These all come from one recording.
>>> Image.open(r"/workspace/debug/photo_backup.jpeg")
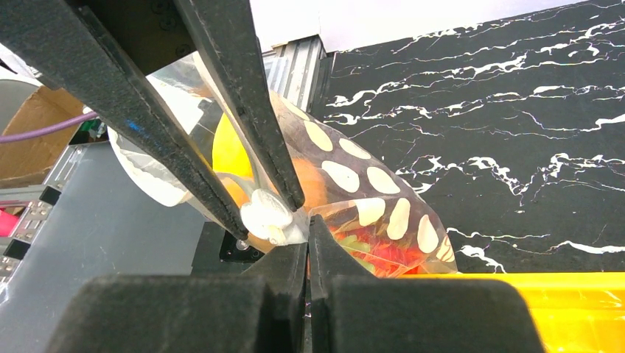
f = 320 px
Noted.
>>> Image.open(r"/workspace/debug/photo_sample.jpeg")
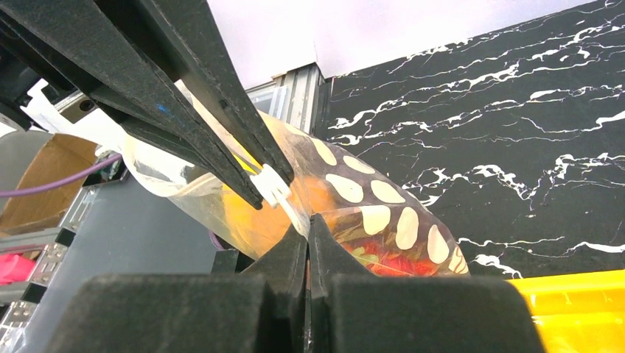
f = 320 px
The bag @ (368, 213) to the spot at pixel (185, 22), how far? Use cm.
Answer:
about 12.9 centimetres
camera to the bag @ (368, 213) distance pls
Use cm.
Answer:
about 18.2 centimetres
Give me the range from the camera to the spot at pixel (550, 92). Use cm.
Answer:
about 38.1 centimetres
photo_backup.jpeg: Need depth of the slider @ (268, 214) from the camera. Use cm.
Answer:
about 10.3 centimetres
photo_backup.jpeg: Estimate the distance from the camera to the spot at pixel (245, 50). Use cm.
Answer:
about 8.4 centimetres
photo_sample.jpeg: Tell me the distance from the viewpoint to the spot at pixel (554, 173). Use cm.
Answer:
about 32.8 centimetres
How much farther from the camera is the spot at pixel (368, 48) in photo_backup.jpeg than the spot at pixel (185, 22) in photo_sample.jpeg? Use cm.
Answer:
43.3 centimetres
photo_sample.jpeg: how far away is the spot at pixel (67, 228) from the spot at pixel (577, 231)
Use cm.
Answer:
about 82.9 centimetres
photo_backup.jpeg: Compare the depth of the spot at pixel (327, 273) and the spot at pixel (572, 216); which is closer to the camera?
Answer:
the spot at pixel (327, 273)
